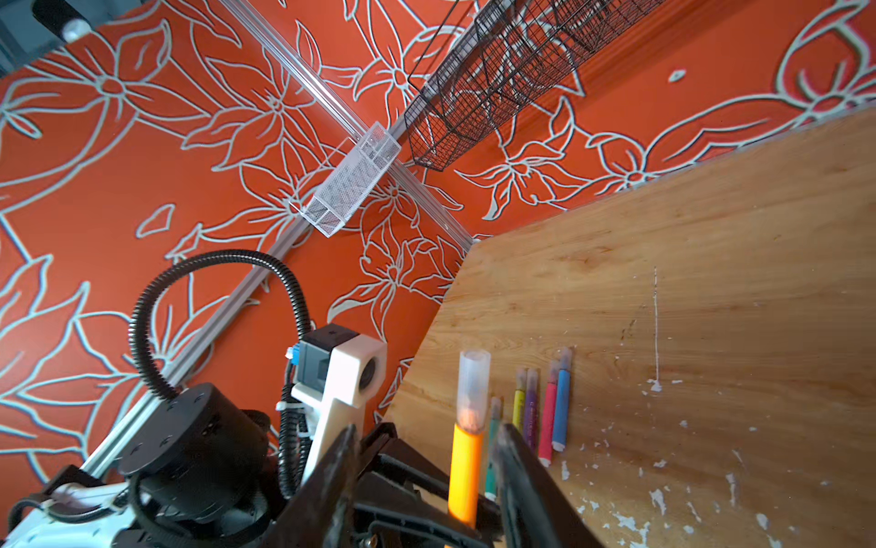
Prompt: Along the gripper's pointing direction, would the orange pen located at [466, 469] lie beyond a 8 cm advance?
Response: No

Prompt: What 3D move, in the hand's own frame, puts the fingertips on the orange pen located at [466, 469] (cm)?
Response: 2.1 cm right, 6.5 cm down, 3.1 cm forward

